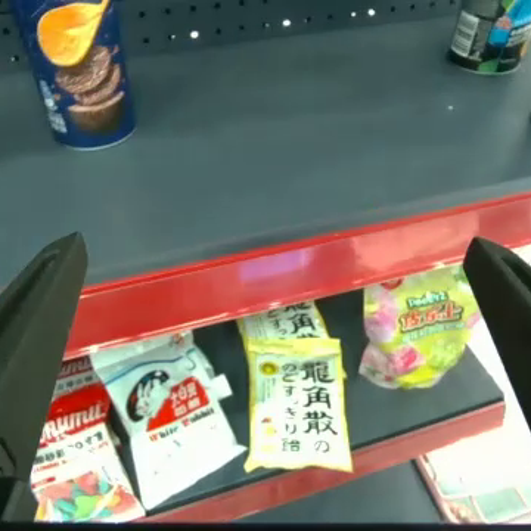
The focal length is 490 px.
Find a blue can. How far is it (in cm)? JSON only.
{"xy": [77, 73], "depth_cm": 32.8}
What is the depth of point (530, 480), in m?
0.98
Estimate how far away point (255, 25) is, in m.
0.50
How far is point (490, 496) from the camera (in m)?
0.94
